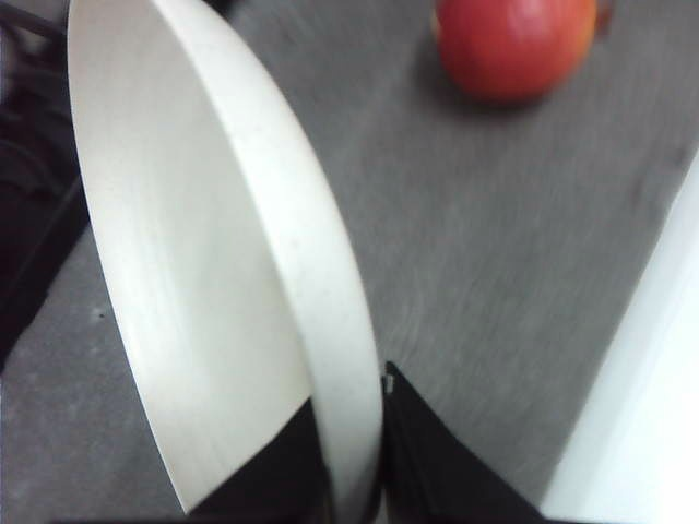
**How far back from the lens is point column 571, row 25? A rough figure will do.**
24 cm

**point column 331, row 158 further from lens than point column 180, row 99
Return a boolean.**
true

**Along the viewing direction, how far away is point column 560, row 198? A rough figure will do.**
27 cm

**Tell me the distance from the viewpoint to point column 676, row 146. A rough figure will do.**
27 cm

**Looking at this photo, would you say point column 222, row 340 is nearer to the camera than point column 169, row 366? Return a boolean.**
true

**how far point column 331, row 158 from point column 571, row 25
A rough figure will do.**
15 cm

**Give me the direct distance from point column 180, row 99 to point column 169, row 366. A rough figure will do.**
12 cm

